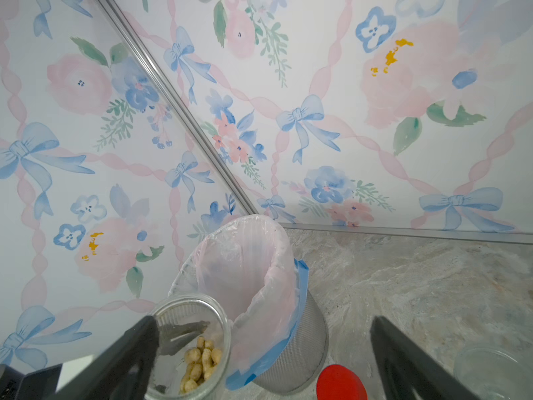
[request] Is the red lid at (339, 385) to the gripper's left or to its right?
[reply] Hmm, right.
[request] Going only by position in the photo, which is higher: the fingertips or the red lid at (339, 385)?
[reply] In the photo, the fingertips appear higher than the red lid at (339, 385).
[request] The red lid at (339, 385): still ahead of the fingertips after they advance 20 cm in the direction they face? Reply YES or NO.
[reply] NO
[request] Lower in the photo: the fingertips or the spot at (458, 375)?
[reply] The spot at (458, 375) is lower in the photo.
